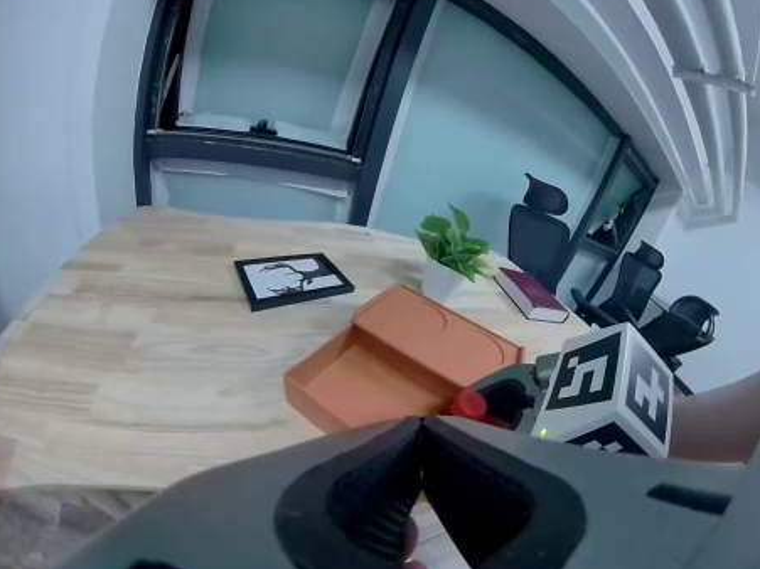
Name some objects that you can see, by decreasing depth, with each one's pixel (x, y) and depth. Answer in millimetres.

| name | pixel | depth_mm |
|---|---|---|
| black office chair | [639, 271] | 1784 |
| black office chair | [536, 239] | 1182 |
| maroon book | [533, 300] | 676 |
| potted green plant | [452, 253] | 544 |
| black picture frame | [255, 303] | 377 |
| orange storage box | [401, 352] | 326 |

